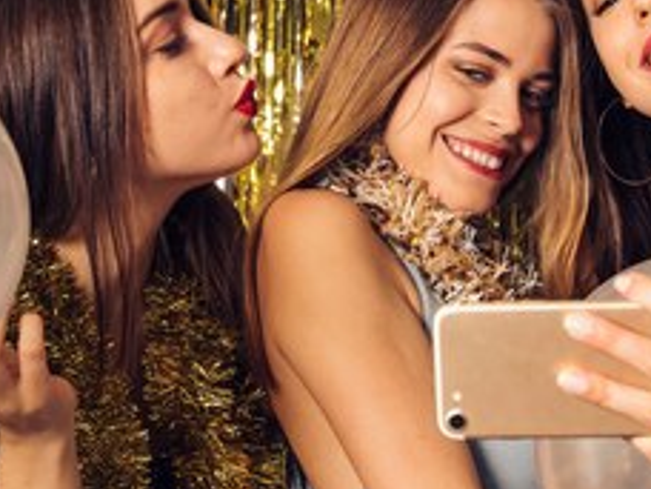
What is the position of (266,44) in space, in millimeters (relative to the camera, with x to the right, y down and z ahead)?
(-85, -288, 2916)

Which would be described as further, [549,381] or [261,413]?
[261,413]

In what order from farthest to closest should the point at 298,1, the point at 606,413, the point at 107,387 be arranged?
the point at 298,1 > the point at 107,387 > the point at 606,413

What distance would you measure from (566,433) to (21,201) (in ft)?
1.48

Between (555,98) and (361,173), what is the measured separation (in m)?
0.25

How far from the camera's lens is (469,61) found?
2056 millimetres

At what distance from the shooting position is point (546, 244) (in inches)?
86.5

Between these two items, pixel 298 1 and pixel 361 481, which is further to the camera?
pixel 298 1

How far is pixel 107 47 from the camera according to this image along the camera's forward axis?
1.87 metres

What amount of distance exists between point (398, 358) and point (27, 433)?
43 cm

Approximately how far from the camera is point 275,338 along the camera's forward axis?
1.94 m

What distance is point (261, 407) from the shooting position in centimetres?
206

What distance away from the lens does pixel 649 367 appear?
3.63ft

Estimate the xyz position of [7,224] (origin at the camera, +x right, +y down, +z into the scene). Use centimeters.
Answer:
(-22, -1, 139)

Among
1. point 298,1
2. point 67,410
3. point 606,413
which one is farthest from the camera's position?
point 298,1

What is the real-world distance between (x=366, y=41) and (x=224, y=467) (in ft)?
1.52

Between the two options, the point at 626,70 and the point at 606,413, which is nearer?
the point at 606,413

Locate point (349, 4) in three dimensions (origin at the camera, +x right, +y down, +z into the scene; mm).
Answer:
(25, -253, 2122)

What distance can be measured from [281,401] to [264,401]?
22 millimetres

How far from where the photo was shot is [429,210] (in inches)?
78.8

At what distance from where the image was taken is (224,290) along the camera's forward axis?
2.09 meters

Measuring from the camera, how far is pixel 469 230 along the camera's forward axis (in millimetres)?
2026

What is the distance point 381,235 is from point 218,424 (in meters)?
0.24
